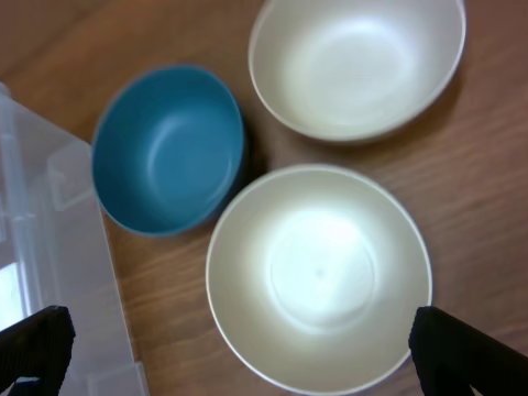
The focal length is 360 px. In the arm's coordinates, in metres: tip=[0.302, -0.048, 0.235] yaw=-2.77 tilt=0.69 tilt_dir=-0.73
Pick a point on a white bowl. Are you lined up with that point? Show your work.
White bowl: pixel (319, 285)
Spot straight below the gripper: (332, 281)
Gap right in the picture ≈ -0.011 m
Gap up in the picture ≈ -0.004 m
Picture right, in the arm's axes = (cos(yaw), sin(yaw)) = (cos(-2.77), sin(-2.77)) = (-0.932, -0.363)
Picture up, in the arm's axes = (-sin(yaw), cos(yaw)) = (0.363, -0.932)
Move = gap right × picture right + gap up × picture up = -0.011 × (-0.932, -0.363) + (-0.004) × (0.363, -0.932) = (0.009, 0.008) m
Target = tip + move = (0.302, -0.048) + (0.009, 0.008) = (0.311, -0.040) m
Distance to move = √(0.009² + 0.008²) = 0.012 m
Lined up (within 0.02 m)? 0.012 < 0.02, so yes
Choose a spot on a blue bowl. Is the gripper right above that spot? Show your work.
Blue bowl: pixel (169, 135)
Spot straight below the gripper: (332, 281)
Gap right in the picture ≈ -0.174 m
Gap up in the picture ≈ 0.158 m
Picture right, in the arm's axes = (cos(yaw), sin(yaw)) = (cos(-2.77), sin(-2.77)) = (-0.932, -0.363)
Picture up, in the arm's axes = (-sin(yaw), cos(yaw)) = (0.363, -0.932)
Move = gap right × picture right + gap up × picture up = -0.174 × (-0.932, -0.363) + 0.158 × (0.363, -0.932) = (0.220, -0.084) m
Target = tip + move = (0.302, -0.048) + (0.220, -0.084) = (0.522, -0.132) m
Distance to move = √(0.220² + (-0.084)²) = 0.235 m
Lined up (within 0.02 m)? 0.235 ≥ 0.02, so no
